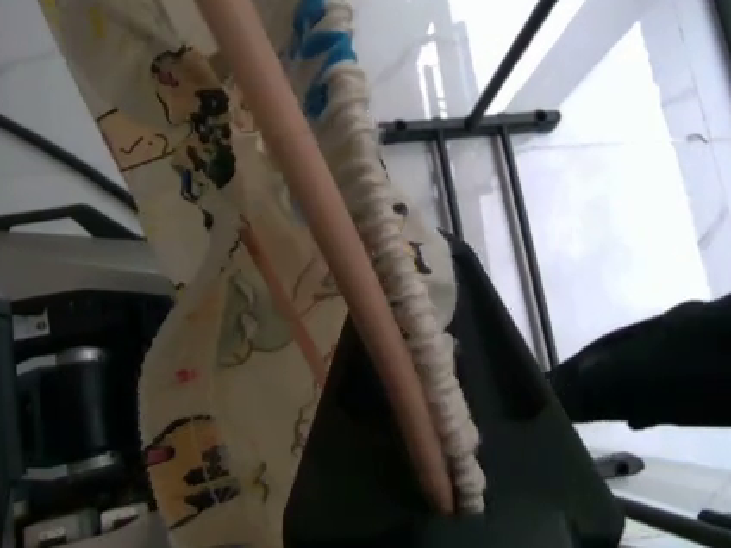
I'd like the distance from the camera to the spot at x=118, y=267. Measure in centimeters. 76.2
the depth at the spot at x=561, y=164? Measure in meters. 1.191
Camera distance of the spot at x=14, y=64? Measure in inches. 41.4
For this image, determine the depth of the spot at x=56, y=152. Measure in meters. 1.023
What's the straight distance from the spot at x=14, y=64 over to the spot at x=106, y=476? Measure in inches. 31.6
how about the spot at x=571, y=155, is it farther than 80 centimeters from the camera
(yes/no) yes
